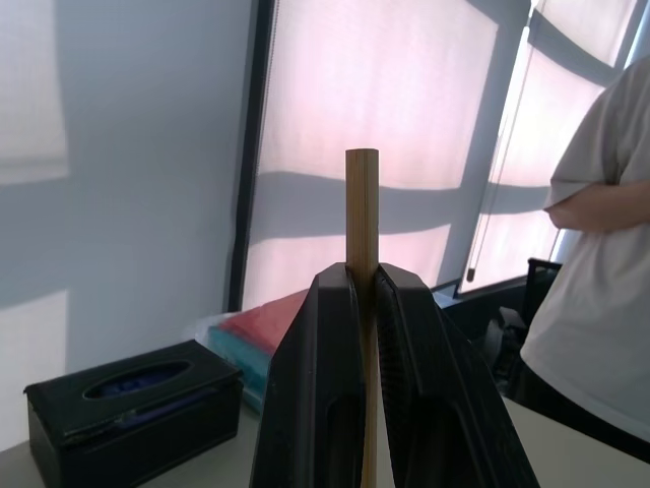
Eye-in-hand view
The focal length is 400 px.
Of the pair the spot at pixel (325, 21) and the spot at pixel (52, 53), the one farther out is the spot at pixel (325, 21).
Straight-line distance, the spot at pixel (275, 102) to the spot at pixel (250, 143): 10.8 centimetres.
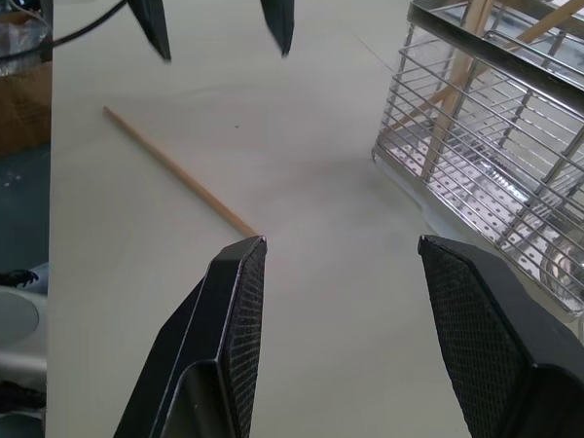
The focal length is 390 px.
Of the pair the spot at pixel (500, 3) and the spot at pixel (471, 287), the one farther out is the spot at pixel (500, 3).
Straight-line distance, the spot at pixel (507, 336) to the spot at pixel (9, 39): 159.4 centimetres.
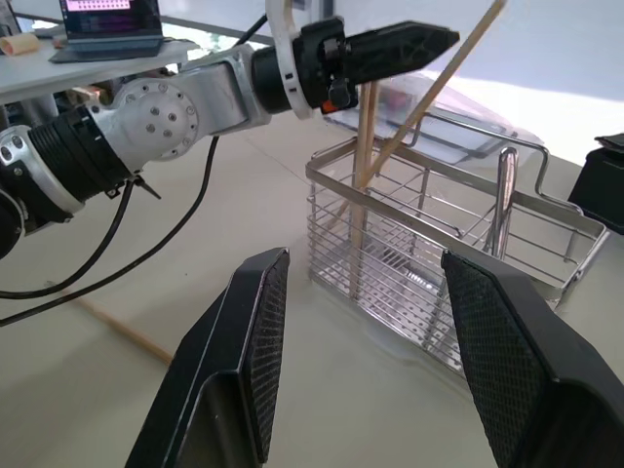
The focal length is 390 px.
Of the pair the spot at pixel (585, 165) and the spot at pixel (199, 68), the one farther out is the spot at pixel (585, 165).
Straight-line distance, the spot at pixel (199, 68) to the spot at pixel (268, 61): 4.8 centimetres.
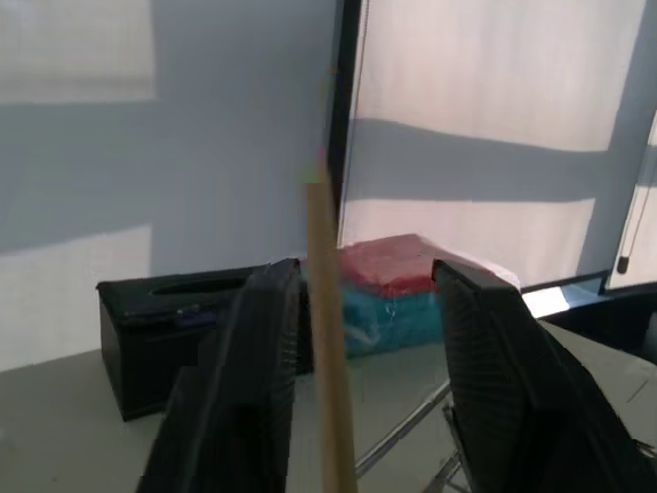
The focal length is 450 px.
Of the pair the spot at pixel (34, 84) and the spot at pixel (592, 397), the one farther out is the spot at pixel (34, 84).
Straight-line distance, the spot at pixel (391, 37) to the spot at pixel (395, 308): 59.3 centimetres.
